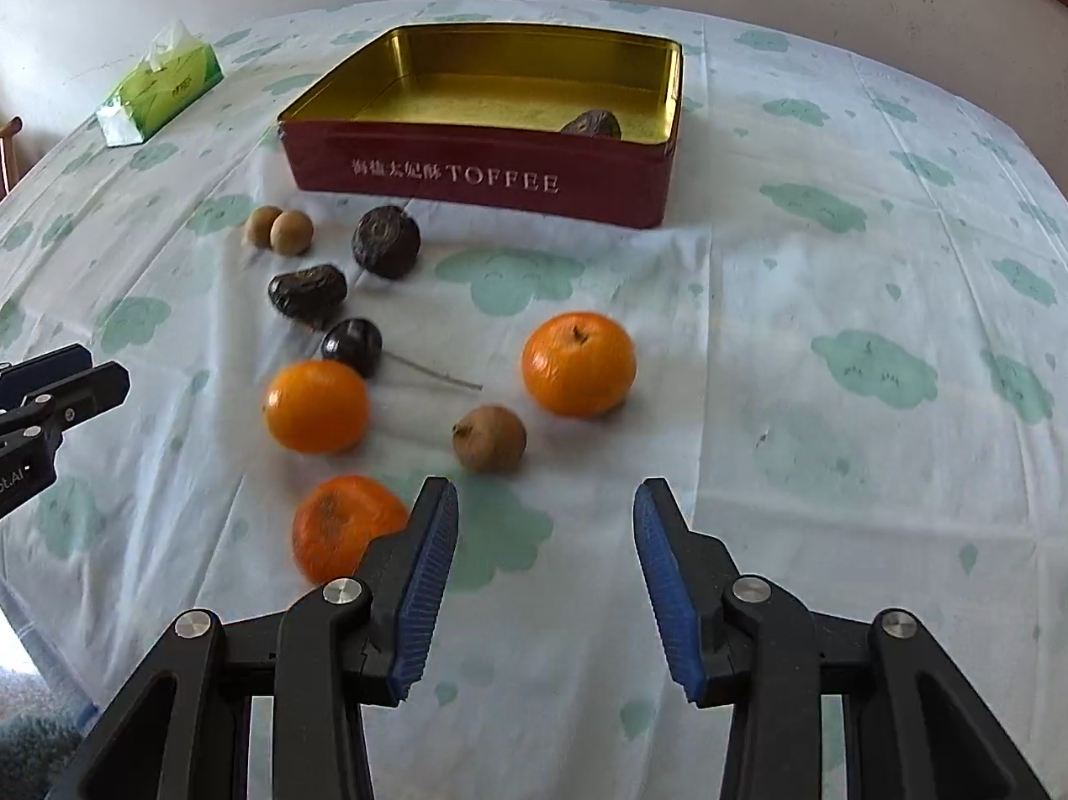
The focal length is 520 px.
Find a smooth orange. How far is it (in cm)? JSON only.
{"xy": [578, 363], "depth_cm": 17.9}
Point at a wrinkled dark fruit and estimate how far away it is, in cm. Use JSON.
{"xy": [386, 242], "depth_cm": 23.5}
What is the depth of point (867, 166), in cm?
31.5
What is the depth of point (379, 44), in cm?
34.2
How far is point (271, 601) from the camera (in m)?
0.153
